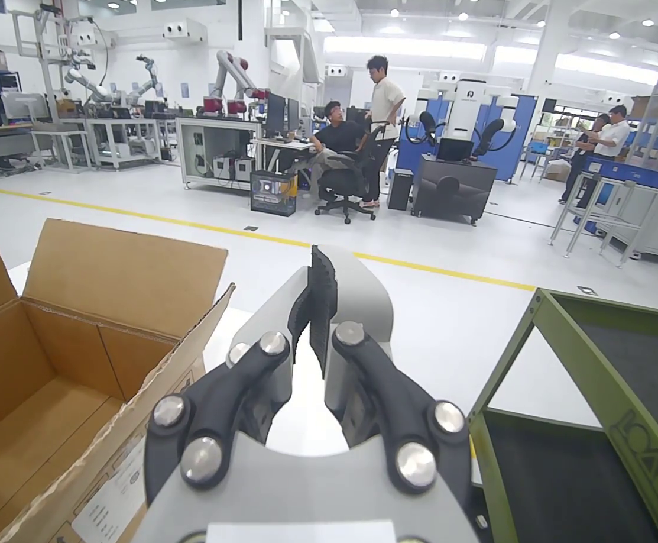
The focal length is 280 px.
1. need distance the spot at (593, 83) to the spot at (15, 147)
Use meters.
10.72 m or so.
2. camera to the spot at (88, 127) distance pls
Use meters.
The camera is 3.83 m from the spot at (88, 127).
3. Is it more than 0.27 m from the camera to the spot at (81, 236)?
yes
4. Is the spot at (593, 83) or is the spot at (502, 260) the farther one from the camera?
The spot at (593, 83) is deeper.
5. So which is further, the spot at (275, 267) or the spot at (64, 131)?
I'd go with the spot at (64, 131).
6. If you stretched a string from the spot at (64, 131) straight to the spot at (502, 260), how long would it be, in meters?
About 5.96 m apart.
